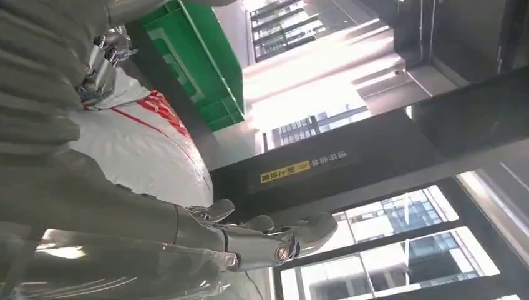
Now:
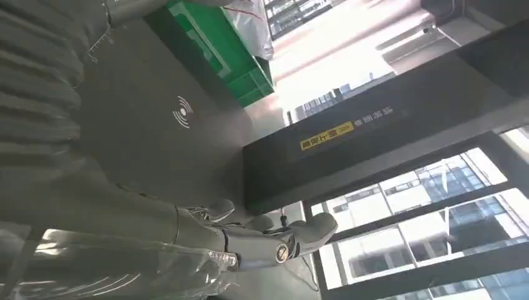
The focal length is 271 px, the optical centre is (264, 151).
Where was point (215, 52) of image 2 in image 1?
[190, 77]
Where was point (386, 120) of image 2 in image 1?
[339, 164]
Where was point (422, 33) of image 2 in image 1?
[393, 74]
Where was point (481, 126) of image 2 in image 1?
[418, 179]
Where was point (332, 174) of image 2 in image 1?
[286, 209]
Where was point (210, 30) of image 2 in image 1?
[187, 57]
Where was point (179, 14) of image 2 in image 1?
[158, 38]
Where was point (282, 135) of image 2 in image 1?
[243, 167]
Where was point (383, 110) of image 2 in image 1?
[338, 154]
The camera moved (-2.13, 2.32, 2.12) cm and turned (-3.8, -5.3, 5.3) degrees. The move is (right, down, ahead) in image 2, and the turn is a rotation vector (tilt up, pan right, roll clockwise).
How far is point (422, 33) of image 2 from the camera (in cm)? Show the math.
In image 1: (393, 74)
Lens distortion: small
Without the rotation = (393, 74) rotated by (3.8, 5.3, -5.3) degrees = (419, 36)
Disparity in x = 419 - 422 = -3 px, too small to triangulate
Depth ≈ 319.7 cm
